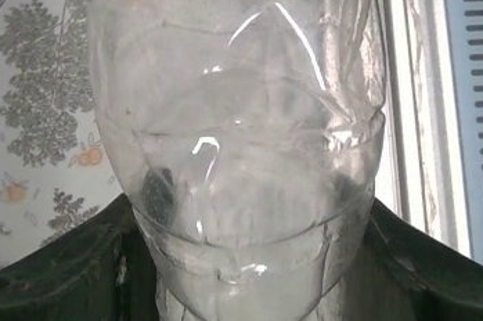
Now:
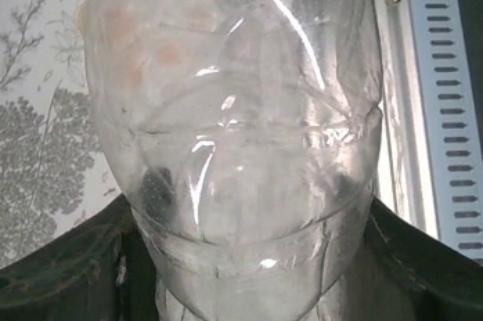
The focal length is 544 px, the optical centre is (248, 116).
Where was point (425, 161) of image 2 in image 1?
[446, 50]
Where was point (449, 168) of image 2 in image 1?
[470, 56]
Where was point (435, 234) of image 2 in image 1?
[454, 123]
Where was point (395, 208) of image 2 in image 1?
[413, 98]
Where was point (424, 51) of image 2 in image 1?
out of view
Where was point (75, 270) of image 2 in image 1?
on the gripper
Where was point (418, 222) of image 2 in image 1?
[437, 111]
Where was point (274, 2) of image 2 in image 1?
moved
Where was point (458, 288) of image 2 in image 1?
on the gripper
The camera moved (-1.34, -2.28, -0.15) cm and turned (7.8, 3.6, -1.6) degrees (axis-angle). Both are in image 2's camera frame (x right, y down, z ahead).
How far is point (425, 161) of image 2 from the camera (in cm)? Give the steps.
Match in image 1: (446, 50)
Lens distortion: small
Corrected for the turn = (446, 50) rotated by (-7.8, -3.6, 1.6) degrees = (408, 130)
Shift in y = 130 − 161 = -31 px
Pixels from centre = 130 − 116 = 14 px
Depth = (focal length × move down − pixels from centre × move ahead) ÷ shift = (544 × (-2.28) − 14 × (-0.15)) ÷ (-31) = (-1240.32 − (-2.1)) ÷ (-31) = -1238.22 ÷ (-31) = 39.9 cm
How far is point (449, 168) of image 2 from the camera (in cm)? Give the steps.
Match in image 1: (470, 56)
Lens distortion: small
Corrected for the turn = (470, 56) rotated by (-7.8, -3.6, 1.6) degrees = (431, 136)
Shift in y = 136 − 168 = -32 px
Pixels from centre = 136 − 116 = 20 px
Depth = (focal length × move down − pixels from centre × move ahead) ÷ shift = (544 × (-2.28) − 20 × (-0.15)) ÷ (-32) = (-1240.32 − (-3)) ÷ (-32) = -1237.32 ÷ (-32) = 38.7 cm
